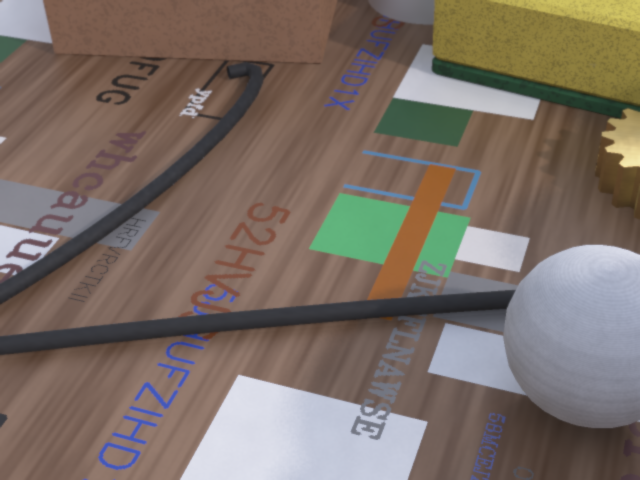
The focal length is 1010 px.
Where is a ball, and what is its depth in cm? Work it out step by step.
Location: (579, 336)
Edges: (571, 248), (571, 423)
Apparent span = 423 - 248 = 175 px
Actual span ~ 4.0 cm
Depth = focal length * actual span / apparent span = 1010 * 4.0 / 175 = 23.1 cm
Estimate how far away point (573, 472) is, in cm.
23.4
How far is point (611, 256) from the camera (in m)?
0.23
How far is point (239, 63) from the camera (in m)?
0.37
